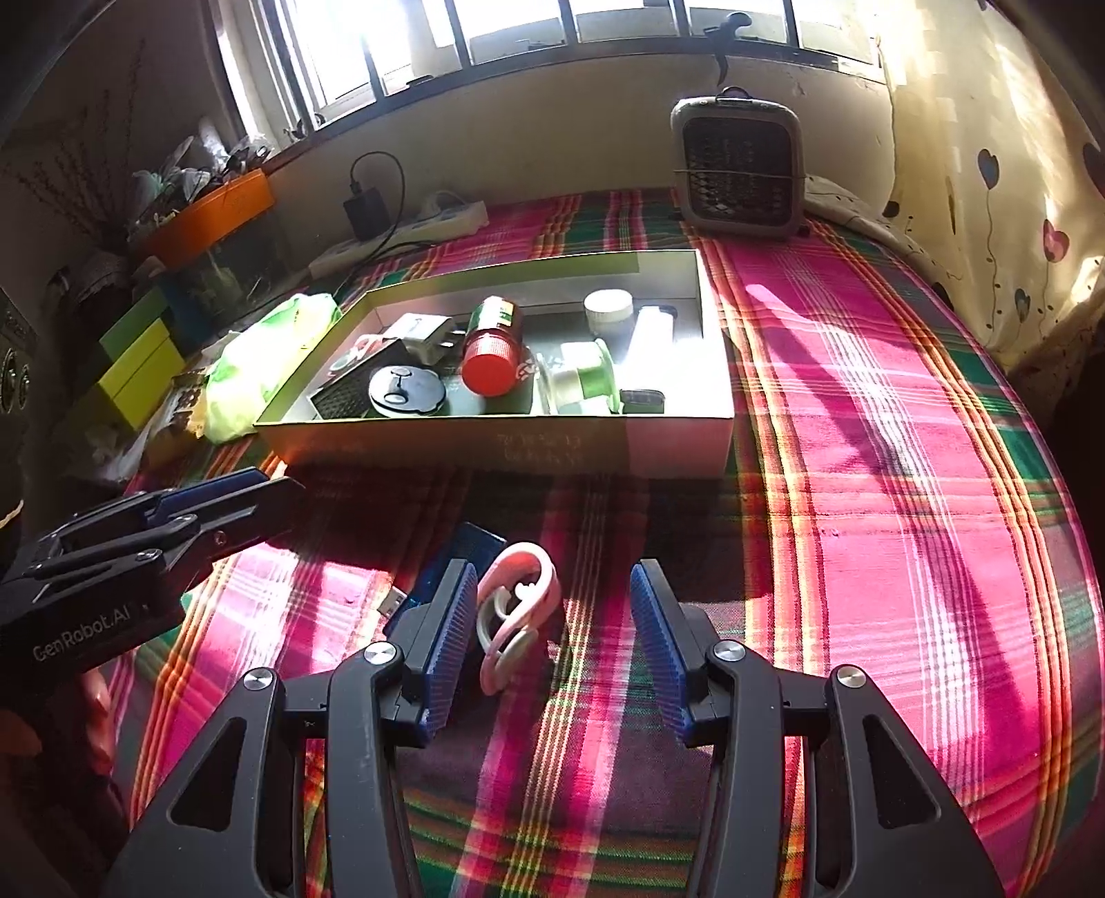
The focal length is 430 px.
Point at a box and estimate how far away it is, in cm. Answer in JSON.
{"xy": [688, 441], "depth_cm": 14.7}
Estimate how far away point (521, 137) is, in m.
0.432
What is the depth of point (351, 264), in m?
0.470
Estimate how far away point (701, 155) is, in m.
0.277
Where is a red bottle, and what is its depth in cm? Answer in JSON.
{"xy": [492, 341], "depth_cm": 20.4}
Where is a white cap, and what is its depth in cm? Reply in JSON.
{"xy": [608, 307], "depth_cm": 22.3}
